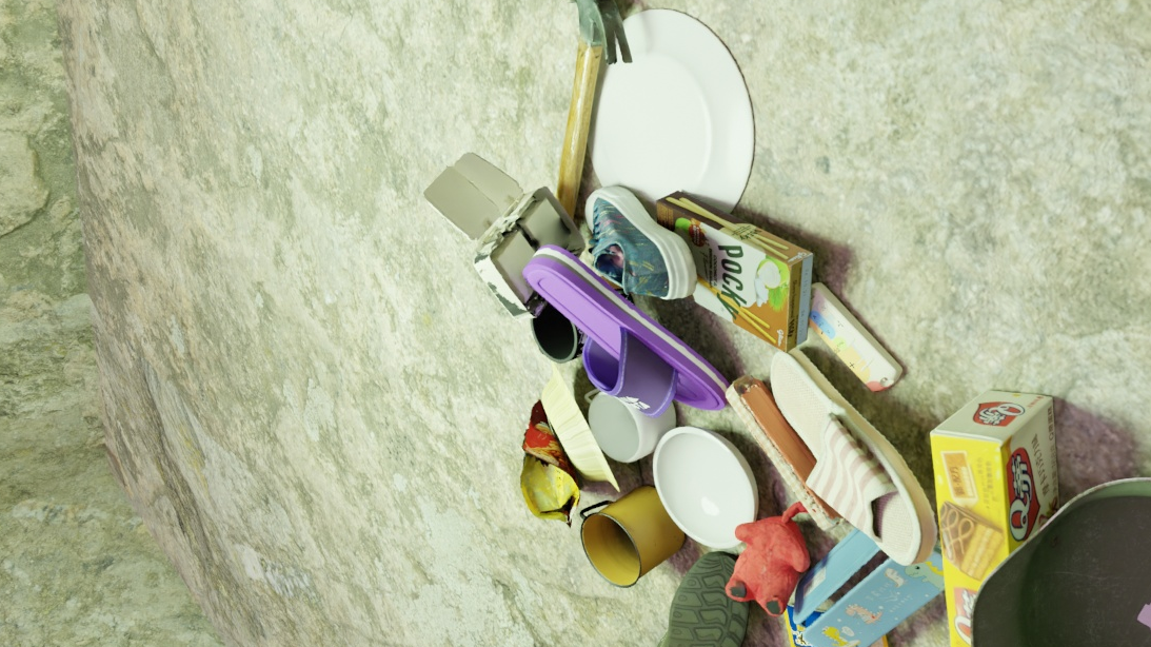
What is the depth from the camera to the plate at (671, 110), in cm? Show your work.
Edges: (652, 9), (652, 206)
True span across the line of sight ≈ 21.0 cm
Span in the image = 206 - 9 = 197 px
Focal length ≈ 970 px
Depth = focal length * true span / span in the image = 970 * 21.0 / 197 = 103.4 cm
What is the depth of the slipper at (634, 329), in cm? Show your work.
Edges: (532, 256), (722, 408)
True span across the line of sight ≈ 26.5 cm
Span in the image = sqrt((722 - 532)^2 + (408 - 256)^2) = 243 px
Depth = focal length * true span / span in the image = 970 * 26.5 / 243 = 105.8 cm
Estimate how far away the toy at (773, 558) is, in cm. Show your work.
Edges: (773, 516), (773, 615)
True span across the line of sight ≈ 10.9 cm
Span in the image = 615 - 516 = 99 px
Depth = focal length * true span / span in the image = 970 * 10.9 / 99 = 106.8 cm
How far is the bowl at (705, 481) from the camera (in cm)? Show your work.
Edges: (705, 429), (705, 546)
True span across the line of sight ≈ 13.5 cm
Span in the image = 546 - 429 = 117 px
Depth = focal length * true span / span in the image = 970 * 13.5 / 117 = 111.9 cm
